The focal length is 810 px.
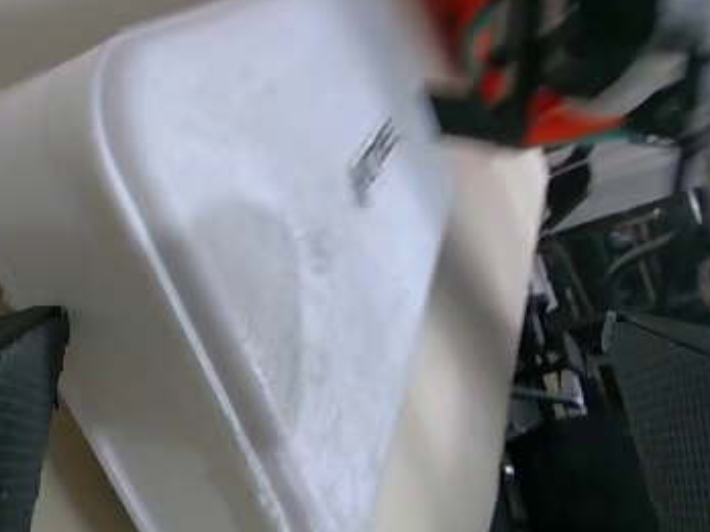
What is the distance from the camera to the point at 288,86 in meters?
0.154

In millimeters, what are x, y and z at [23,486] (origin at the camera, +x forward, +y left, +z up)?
(84, 36, -24)

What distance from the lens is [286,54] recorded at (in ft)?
0.520

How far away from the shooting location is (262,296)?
0.113 meters

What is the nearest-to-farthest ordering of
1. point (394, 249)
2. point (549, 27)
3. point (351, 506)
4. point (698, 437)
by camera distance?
point (698, 437), point (351, 506), point (394, 249), point (549, 27)

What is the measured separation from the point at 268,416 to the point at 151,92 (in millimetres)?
45

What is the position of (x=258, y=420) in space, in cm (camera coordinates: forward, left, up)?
(10.3, 1.3, -2.0)

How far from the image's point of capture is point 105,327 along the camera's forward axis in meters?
0.100

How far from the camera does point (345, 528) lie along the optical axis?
4.62 inches

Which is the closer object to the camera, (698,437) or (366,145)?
(698,437)

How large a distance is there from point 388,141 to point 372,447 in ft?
0.320

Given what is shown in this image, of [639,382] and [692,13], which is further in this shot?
[692,13]

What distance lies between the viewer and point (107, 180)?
94mm

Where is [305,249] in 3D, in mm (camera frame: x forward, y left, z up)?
(135, 9, 3)

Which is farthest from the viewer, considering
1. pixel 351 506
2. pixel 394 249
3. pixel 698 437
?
pixel 394 249

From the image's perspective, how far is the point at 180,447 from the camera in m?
0.106

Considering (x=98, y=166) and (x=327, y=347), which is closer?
(x=98, y=166)

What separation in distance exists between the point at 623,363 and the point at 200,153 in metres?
0.062

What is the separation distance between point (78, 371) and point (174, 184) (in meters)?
0.029

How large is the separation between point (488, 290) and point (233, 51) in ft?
1.038

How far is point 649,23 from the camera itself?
10.60 inches

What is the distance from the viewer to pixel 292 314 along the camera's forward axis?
0.398 feet
